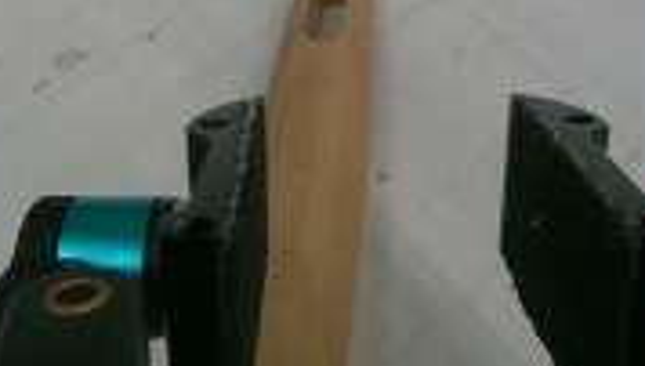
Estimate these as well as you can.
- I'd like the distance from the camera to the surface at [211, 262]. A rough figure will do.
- 3 inches
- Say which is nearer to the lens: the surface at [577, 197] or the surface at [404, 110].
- the surface at [577, 197]
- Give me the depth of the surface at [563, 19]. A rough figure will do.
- 7 inches
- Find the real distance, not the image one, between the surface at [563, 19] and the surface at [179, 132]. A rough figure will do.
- 4 inches
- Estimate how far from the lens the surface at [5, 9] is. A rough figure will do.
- 8 inches
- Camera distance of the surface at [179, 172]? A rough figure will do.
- 7 inches
